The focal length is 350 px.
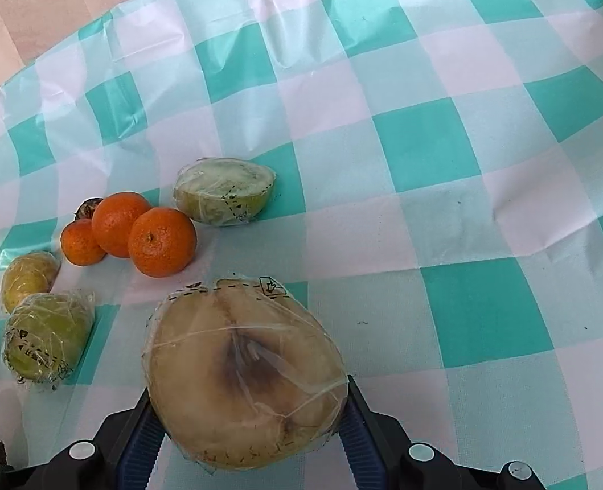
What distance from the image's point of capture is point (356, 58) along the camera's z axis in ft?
0.757

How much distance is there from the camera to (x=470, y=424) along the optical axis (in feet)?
0.354

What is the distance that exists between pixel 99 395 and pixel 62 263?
0.149m

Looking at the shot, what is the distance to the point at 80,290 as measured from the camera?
208 mm

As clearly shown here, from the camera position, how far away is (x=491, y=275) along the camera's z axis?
157 mm

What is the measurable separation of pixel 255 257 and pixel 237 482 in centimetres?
12.0

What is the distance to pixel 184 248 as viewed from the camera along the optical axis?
0.188 meters

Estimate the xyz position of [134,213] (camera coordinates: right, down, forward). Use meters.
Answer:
(-0.103, -0.022, 0.202)

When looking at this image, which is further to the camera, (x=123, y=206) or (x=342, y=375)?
(x=123, y=206)

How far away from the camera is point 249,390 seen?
0.296ft

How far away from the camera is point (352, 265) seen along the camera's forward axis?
0.581 ft

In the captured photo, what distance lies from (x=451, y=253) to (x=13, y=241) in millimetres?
350

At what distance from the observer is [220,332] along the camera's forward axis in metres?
0.099

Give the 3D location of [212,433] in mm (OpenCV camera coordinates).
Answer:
(-23, 51, 83)

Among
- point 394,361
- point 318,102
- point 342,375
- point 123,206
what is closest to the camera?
point 342,375

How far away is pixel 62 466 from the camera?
5.4 cm

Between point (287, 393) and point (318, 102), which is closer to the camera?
point (287, 393)

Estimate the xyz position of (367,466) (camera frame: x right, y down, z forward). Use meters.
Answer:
(0.019, 0.057, 0.078)

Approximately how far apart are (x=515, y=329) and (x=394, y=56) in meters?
0.193

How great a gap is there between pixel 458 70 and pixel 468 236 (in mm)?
120

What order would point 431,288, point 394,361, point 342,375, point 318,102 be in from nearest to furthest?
point 342,375, point 394,361, point 431,288, point 318,102

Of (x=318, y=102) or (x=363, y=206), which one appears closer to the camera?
(x=363, y=206)

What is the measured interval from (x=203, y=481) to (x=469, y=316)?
132mm
